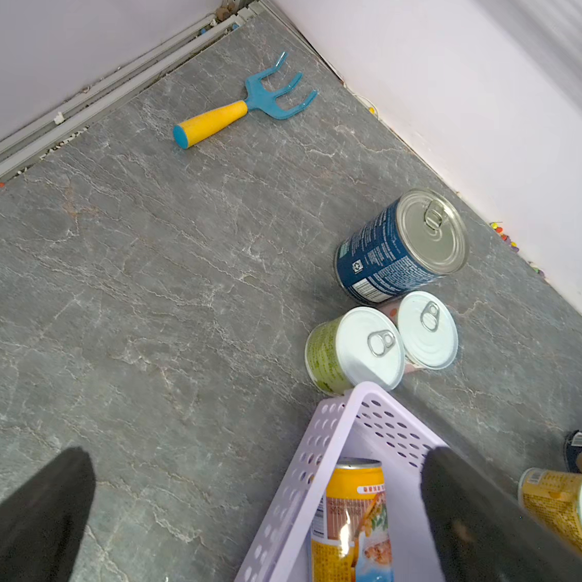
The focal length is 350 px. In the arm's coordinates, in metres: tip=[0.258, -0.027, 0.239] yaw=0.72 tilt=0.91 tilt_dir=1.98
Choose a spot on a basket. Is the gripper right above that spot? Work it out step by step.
Basket: pixel (386, 426)
Spot straight below the gripper: (151, 433)
Offset right in the picture ≈ 0.198 m
Offset up in the picture ≈ 0.003 m
Picture right, in the arm's axes = (cos(yaw), sin(yaw)) = (cos(0.72), sin(0.72)) = (0.752, 0.659)
Picture up, in the arm's axes = (-sin(yaw), cos(yaw)) = (-0.659, 0.752)
Move = offset right × picture right + offset up × picture up = 0.198 × (0.752, 0.659) + 0.003 × (-0.659, 0.752) = (0.147, 0.133) m
Target = tip + move = (0.258, -0.027) + (0.147, 0.133) = (0.405, 0.106) m
Length of the move = √(0.147² + 0.133²) = 0.198 m
Lined up (within 0.02 m)? 0.198 ≥ 0.02, so no
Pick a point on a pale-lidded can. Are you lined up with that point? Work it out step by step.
Pale-lidded can: pixel (348, 535)
Spot straight below the gripper: (151, 433)
Offset right in the picture ≈ 0.135 m
Offset up in the picture ≈ -0.063 m
Picture right, in the arm's axes = (cos(yaw), sin(yaw)) = (cos(0.72), sin(0.72)) = (0.752, 0.659)
Picture up, in the arm's axes = (-sin(yaw), cos(yaw)) = (-0.659, 0.752)
Move = offset right × picture right + offset up × picture up = 0.135 × (0.752, 0.659) + (-0.063) × (-0.659, 0.752) = (0.143, 0.042) m
Target = tip + move = (0.258, -0.027) + (0.143, 0.042) = (0.401, 0.015) m
Length of the move = √(0.143² + 0.042²) = 0.149 m
Lined up (within 0.02 m)? 0.149 ≥ 0.02, so no
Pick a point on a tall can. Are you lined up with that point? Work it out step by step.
Tall can: pixel (406, 248)
Spot straight below the gripper: (151, 433)
Offset right in the picture ≈ 0.198 m
Offset up in the picture ≈ 0.143 m
Picture right, in the arm's axes = (cos(yaw), sin(yaw)) = (cos(0.72), sin(0.72)) = (0.752, 0.659)
Picture up, in the arm's axes = (-sin(yaw), cos(yaw)) = (-0.659, 0.752)
Move = offset right × picture right + offset up × picture up = 0.198 × (0.752, 0.659) + 0.143 × (-0.659, 0.752) = (0.055, 0.238) m
Target = tip + move = (0.258, -0.027) + (0.055, 0.238) = (0.313, 0.211) m
Length of the move = √(0.055² + 0.238²) = 0.244 m
Lined up (within 0.02 m)? 0.244 ≥ 0.02, so no
